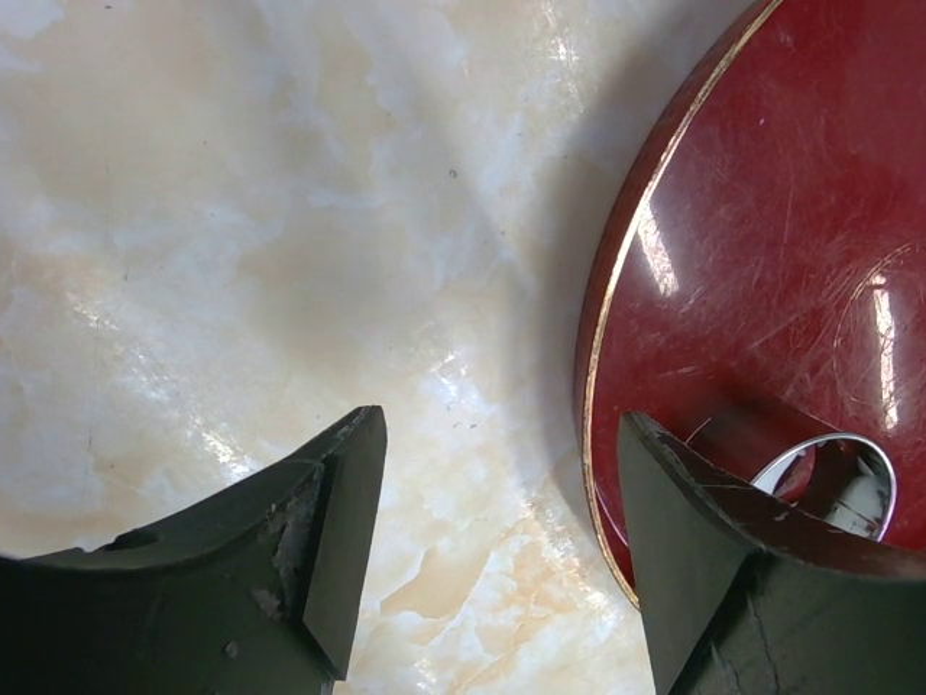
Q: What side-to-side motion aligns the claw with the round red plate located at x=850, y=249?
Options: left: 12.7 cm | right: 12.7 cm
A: right: 12.7 cm
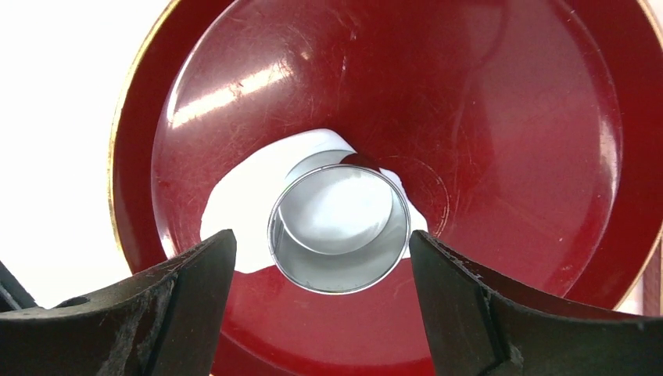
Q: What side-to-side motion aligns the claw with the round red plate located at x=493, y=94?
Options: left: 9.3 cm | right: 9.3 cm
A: right: 9.3 cm
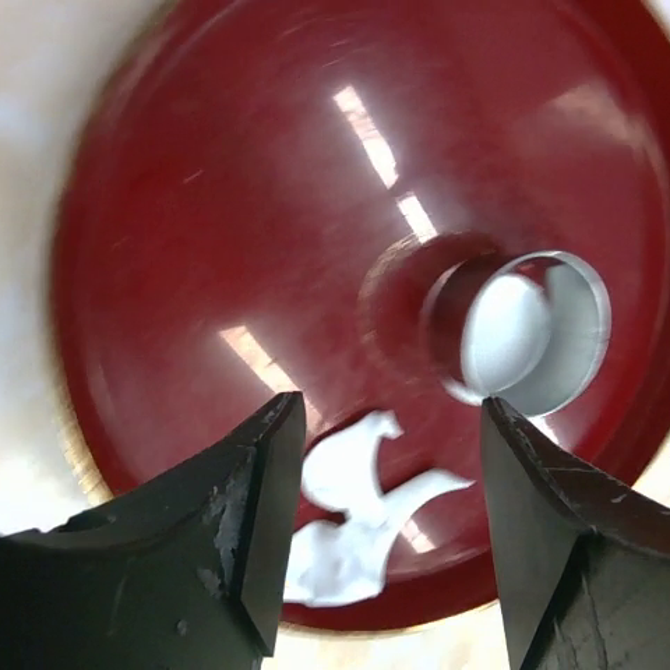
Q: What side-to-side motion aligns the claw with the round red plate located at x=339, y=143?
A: left: 1.9 cm
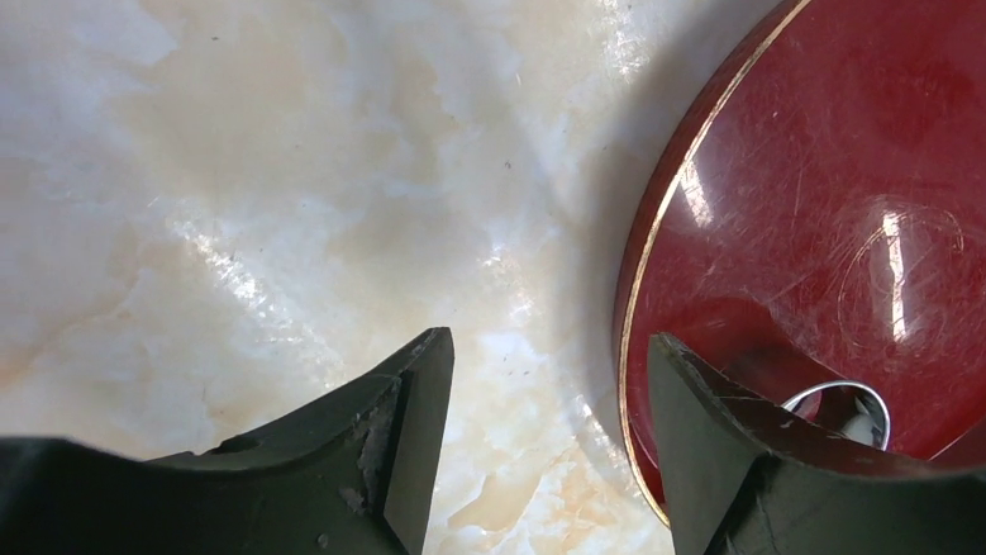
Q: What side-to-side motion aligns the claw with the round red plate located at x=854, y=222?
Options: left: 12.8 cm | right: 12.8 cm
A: right: 12.8 cm
